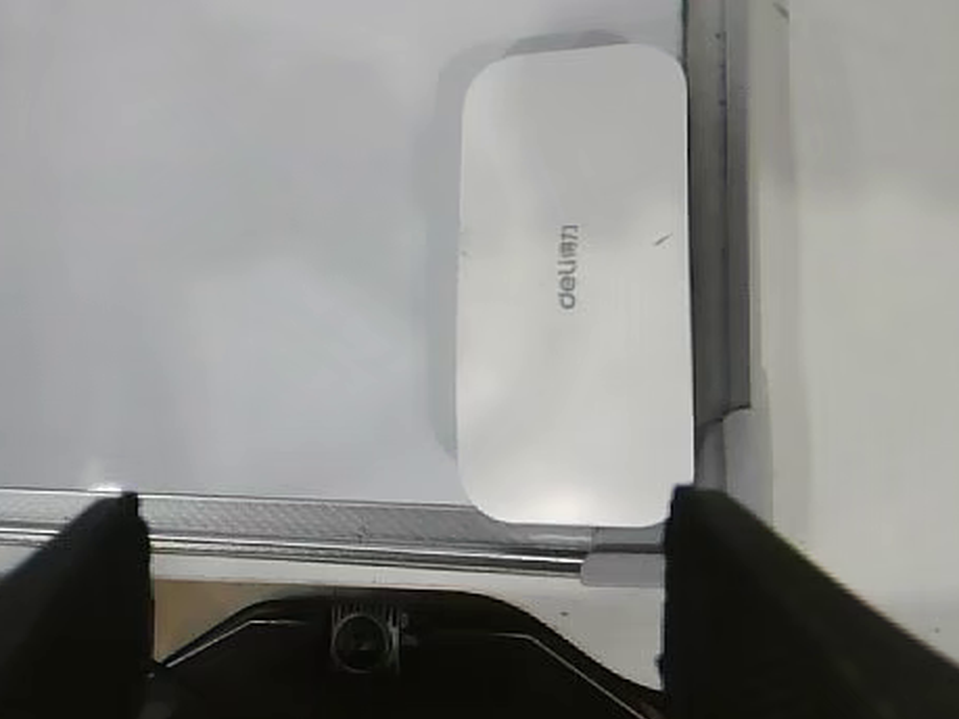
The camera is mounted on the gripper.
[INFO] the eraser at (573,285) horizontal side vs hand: right
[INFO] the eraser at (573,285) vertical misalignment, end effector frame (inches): 1 down
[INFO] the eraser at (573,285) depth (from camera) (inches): 11
